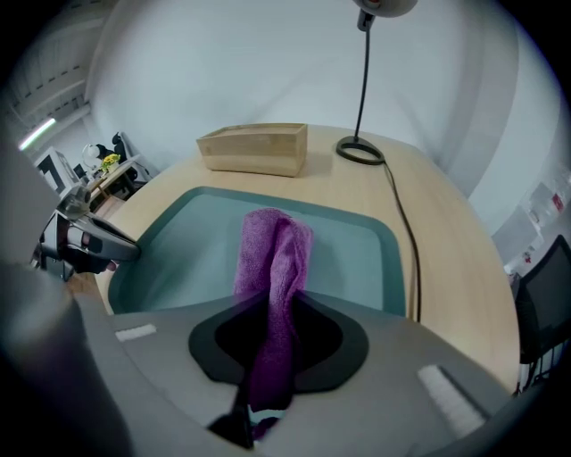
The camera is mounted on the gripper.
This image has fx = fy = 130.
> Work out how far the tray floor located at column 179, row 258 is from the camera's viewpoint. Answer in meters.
0.143 meters.
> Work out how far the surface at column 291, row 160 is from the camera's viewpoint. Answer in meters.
0.220 meters.
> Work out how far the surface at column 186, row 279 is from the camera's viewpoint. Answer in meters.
0.126 meters.
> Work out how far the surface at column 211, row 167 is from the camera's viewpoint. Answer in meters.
0.284 meters.
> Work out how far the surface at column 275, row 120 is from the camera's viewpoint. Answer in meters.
0.651 meters.
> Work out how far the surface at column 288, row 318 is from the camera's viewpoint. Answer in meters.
0.087 meters.
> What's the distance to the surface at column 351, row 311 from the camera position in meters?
0.064 meters.
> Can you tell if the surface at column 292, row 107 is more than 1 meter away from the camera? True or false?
False.
